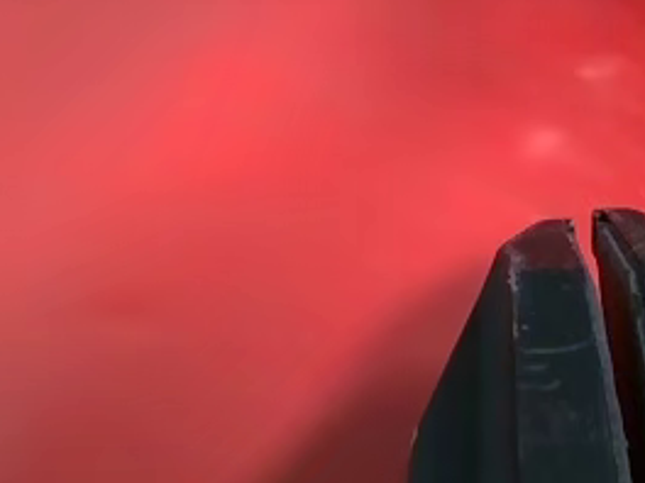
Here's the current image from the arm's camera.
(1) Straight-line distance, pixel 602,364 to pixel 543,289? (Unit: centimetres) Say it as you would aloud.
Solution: one centimetre
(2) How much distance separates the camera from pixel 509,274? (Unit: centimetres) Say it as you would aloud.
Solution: eight centimetres
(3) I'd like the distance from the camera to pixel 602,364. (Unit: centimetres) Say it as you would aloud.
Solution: seven centimetres
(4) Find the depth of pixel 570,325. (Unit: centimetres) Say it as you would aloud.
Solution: seven centimetres
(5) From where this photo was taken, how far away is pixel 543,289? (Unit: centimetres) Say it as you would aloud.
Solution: eight centimetres
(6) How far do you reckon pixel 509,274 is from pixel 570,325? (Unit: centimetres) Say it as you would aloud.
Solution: one centimetre
